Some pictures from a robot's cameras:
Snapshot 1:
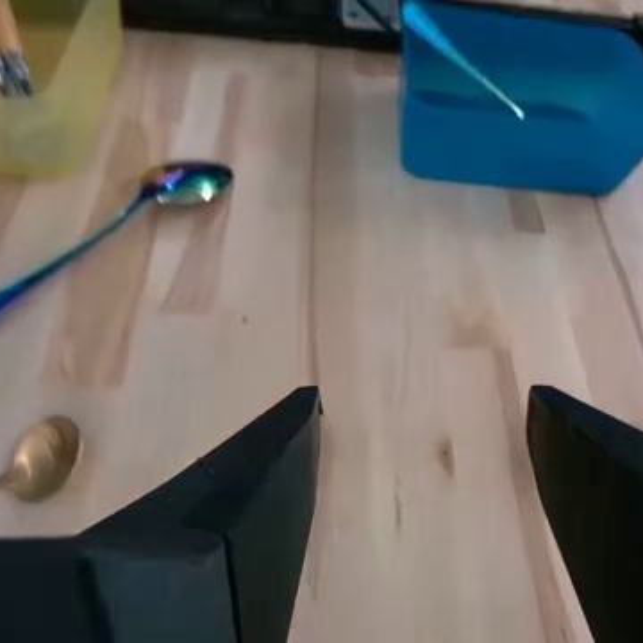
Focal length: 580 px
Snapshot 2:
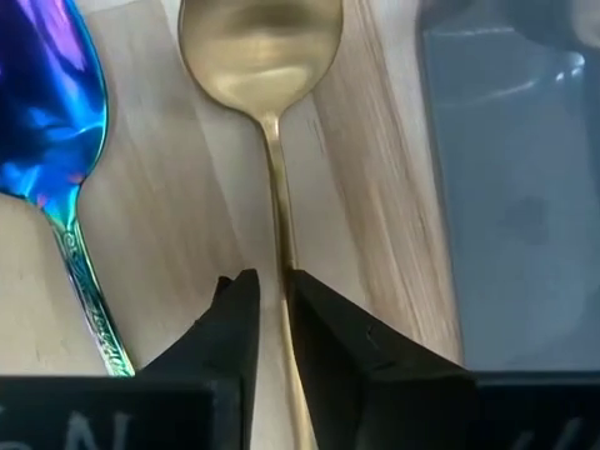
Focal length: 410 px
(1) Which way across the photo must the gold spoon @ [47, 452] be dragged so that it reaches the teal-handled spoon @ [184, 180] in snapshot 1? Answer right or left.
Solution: right
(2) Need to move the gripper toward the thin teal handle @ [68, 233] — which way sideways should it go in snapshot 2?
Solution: left
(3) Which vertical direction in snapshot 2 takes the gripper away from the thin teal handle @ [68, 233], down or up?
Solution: down
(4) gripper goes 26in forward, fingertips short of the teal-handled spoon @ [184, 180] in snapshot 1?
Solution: no
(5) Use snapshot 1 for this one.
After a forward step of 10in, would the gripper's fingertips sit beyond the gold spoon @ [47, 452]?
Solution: yes
